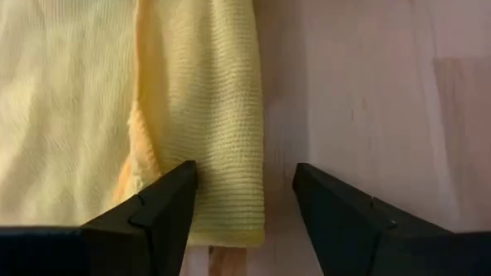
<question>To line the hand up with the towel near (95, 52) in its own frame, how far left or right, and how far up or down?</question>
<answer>Left: 72 mm / up: 46 mm.</answer>
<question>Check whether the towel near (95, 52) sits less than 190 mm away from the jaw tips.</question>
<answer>Yes.</answer>
